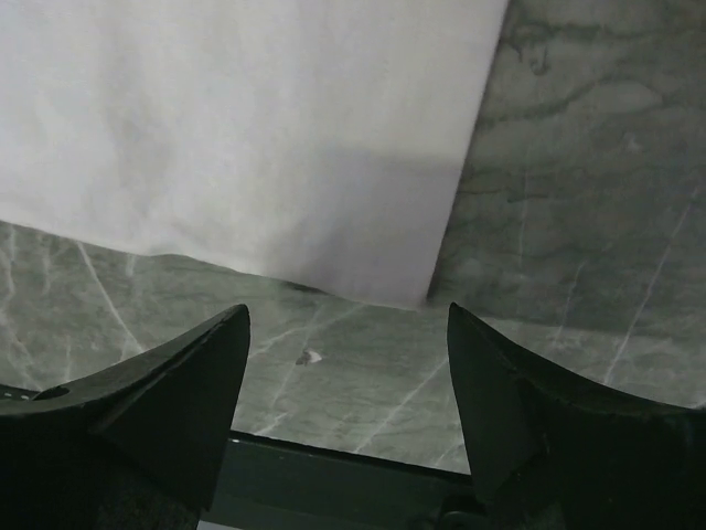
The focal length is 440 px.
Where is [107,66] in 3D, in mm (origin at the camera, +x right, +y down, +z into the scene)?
(-73, -56, 123)

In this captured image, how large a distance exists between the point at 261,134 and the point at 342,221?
36 millimetres

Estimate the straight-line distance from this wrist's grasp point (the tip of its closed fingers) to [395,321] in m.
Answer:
0.024

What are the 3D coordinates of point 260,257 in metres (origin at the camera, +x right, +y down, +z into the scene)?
(-0.036, -0.002, 0.155)

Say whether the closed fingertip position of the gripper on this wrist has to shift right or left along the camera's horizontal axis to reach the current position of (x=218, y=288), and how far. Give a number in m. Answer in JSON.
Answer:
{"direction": "left", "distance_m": 0.051}

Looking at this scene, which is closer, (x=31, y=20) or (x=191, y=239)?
(x=31, y=20)

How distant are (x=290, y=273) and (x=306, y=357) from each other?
4.7 cm

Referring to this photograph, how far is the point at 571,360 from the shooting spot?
0.160 meters

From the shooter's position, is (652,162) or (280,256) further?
(280,256)

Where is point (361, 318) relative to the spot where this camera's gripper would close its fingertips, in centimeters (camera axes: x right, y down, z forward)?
(0.5, 0.3, 1.7)

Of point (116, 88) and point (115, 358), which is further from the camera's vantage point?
point (115, 358)

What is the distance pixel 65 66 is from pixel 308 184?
78 mm

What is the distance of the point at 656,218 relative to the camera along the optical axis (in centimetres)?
12.2

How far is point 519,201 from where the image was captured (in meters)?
0.126

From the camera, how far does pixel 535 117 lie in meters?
0.112

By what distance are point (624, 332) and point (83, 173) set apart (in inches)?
7.65

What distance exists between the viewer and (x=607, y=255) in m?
0.132

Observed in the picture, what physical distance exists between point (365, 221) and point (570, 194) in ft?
0.199

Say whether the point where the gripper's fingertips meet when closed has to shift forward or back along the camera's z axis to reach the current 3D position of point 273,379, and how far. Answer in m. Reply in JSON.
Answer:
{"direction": "forward", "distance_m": 0.051}

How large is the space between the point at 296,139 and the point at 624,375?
0.145 meters

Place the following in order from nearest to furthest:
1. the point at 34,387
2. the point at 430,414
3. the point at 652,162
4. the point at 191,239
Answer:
the point at 652,162
the point at 191,239
the point at 430,414
the point at 34,387

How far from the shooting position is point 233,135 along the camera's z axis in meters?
0.129

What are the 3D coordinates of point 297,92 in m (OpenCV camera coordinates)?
(-0.018, -0.047, 0.118)

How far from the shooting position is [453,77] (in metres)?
0.109

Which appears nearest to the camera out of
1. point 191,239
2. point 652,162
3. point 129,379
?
point 129,379

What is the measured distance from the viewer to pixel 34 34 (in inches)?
4.78

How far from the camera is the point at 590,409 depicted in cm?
6.2
